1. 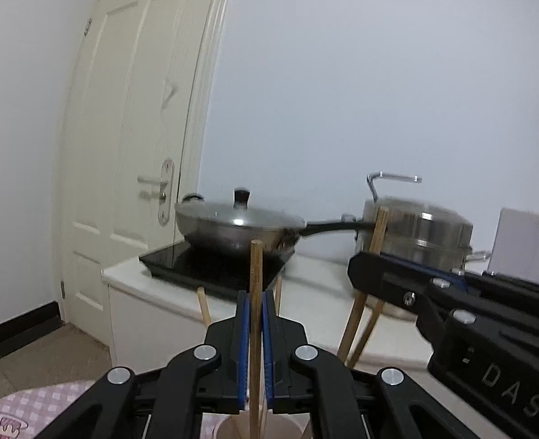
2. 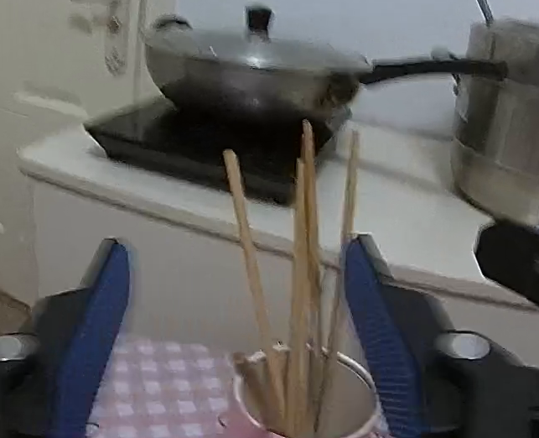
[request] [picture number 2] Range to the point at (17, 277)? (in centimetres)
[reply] 143.6 cm, roughly.
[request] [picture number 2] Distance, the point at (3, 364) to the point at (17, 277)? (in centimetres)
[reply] My estimate is 153.8 cm.
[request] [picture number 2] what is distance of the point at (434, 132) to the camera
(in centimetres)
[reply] Depth: 91.3 cm.
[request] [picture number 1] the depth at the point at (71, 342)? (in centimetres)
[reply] Depth: 114.4 cm.
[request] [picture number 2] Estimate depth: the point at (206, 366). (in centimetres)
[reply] Somewhere near 42.5 cm.
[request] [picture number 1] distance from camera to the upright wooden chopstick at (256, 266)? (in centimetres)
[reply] The camera is 11.8 cm from the upright wooden chopstick at (256, 266).
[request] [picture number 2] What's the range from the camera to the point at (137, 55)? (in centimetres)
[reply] Around 101.9 cm.
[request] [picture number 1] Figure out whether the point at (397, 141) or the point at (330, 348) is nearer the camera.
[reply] The point at (330, 348) is nearer the lens.
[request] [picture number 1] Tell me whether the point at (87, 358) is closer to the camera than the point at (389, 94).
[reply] No.
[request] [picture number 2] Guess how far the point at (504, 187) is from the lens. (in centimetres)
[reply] Maybe 58.5 cm.
